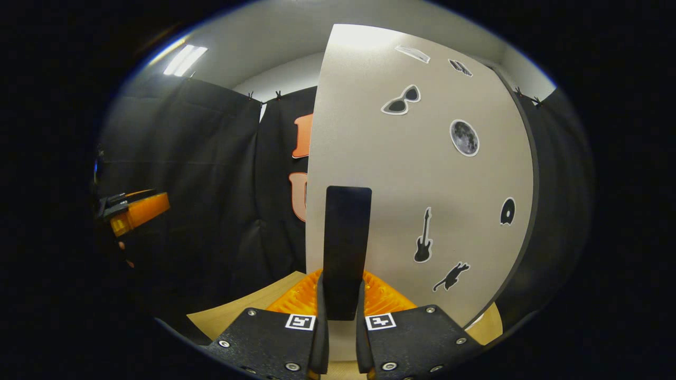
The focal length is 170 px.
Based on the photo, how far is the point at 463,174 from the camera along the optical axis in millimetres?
167

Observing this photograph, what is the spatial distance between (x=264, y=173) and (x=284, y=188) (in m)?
0.189

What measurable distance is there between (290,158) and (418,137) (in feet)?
3.113

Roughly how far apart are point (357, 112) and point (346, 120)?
0.019 metres

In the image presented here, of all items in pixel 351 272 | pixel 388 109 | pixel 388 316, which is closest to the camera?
pixel 388 316

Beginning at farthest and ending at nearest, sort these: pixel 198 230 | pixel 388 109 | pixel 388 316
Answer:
pixel 198 230, pixel 388 109, pixel 388 316

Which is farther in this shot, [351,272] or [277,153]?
[277,153]

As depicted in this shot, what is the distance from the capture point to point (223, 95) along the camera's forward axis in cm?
77.8

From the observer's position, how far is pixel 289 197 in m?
1.019

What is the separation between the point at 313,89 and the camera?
97.0 cm

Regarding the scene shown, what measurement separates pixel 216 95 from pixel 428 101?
4.146 ft

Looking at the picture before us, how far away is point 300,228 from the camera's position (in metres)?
0.991

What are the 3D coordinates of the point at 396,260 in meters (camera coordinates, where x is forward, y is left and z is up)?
(0.183, -0.070, -0.092)

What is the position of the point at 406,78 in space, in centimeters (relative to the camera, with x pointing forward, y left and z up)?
(16.9, -9.3, 18.0)

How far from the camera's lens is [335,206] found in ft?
0.472

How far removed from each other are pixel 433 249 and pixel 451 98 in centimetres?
23.2

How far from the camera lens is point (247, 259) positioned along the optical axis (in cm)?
89.7

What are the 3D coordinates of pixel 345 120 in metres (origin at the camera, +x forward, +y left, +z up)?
(0.191, -0.008, 0.103)

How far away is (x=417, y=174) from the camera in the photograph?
0.586ft

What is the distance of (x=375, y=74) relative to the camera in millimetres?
176

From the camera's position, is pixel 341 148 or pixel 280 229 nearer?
pixel 341 148

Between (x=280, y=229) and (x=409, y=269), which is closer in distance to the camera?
(x=409, y=269)

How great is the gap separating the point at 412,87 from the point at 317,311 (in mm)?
284
